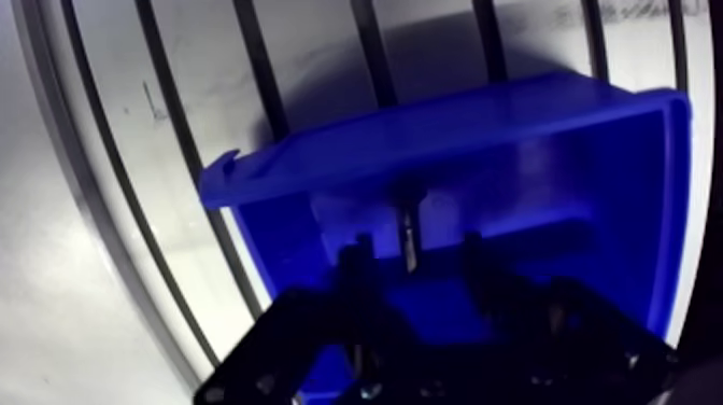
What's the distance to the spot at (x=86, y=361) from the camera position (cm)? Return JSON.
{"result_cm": 27.4}
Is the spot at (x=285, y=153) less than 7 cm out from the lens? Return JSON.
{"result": false}
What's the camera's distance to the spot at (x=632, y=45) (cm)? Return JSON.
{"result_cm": 14.5}
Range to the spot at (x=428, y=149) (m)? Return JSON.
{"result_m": 0.104}
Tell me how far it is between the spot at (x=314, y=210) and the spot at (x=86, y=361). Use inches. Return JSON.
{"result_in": 9.8}
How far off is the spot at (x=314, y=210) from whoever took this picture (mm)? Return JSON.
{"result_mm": 197}
